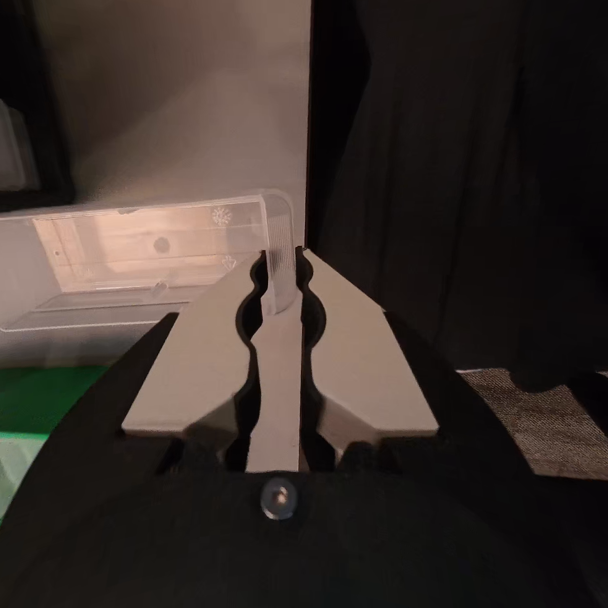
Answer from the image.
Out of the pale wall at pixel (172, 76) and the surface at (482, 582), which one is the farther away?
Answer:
the pale wall at pixel (172, 76)
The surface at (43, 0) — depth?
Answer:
about 18.2 cm
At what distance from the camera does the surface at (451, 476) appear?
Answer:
about 6.0 cm
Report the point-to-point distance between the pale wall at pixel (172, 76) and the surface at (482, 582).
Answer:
about 27.2 cm
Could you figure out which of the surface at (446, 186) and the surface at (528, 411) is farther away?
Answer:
the surface at (528, 411)
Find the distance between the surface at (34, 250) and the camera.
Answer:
about 21.8 cm
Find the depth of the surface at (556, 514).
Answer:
about 18.8 cm
